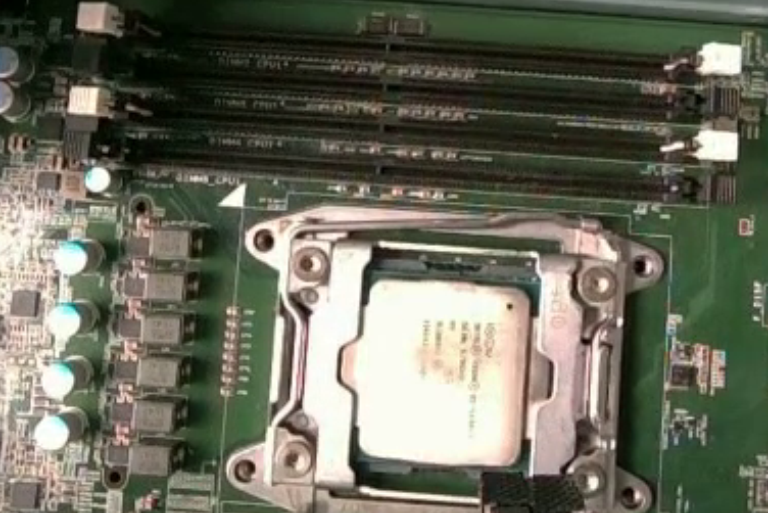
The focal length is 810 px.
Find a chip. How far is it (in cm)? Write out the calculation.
Location: (434, 368)
Edges: (343, 366), (525, 379)
Apparent size = √((525 - 343)² + (379 - 366)²) = 182 px
Physical size ≈ 4.3 cm
Distance from the camera = focal length × physical size / apparent size = 810 × 4.3 / 182 = 19.1 cm
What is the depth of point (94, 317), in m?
0.20
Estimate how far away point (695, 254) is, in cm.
20.0
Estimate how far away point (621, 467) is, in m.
0.20
